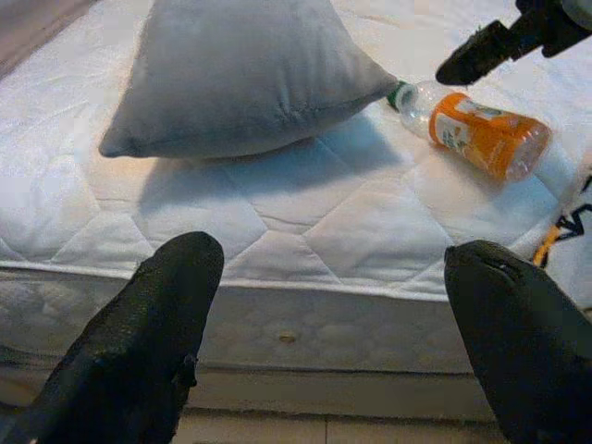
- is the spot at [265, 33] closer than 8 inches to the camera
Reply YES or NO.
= NO
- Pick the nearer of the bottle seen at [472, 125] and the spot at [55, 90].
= bottle seen at [472, 125]
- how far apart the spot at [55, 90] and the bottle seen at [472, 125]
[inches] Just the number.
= 22.4
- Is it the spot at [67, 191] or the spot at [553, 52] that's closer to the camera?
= spot at [553, 52]
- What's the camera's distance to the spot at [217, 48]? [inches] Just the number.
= 12.1
